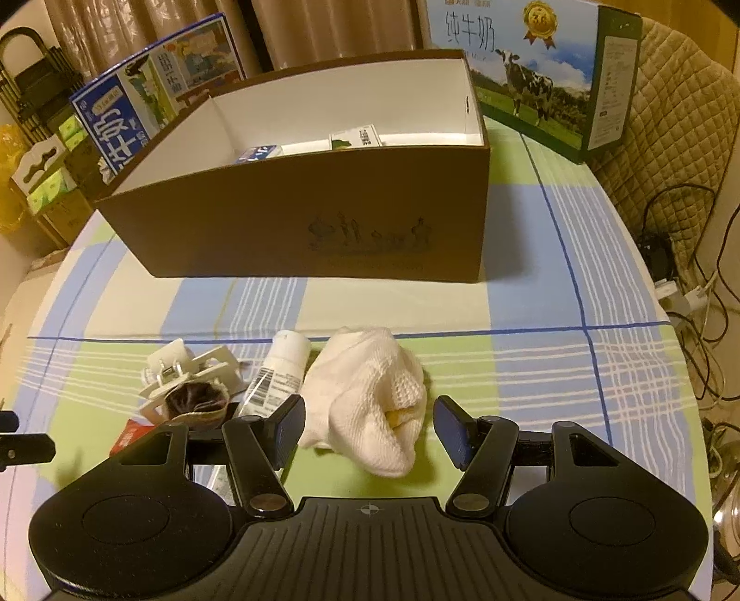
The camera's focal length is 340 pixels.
more remote of the spot at (x=660, y=323) and the spot at (x=155, y=167):
The spot at (x=155, y=167).
true distance the spot at (x=660, y=323) to the spot at (x=147, y=131):
0.71 m.
the spot at (x=147, y=131) camera depth:
0.42 m.
range the spot at (x=463, y=200) to the spot at (x=155, y=167):
0.34 m.
camera-to-spot at (x=283, y=312) distance:
0.28 m.
distance camera to the spot at (x=463, y=200):
0.20 m.
measured depth of the spot at (x=467, y=259):
0.24 m.
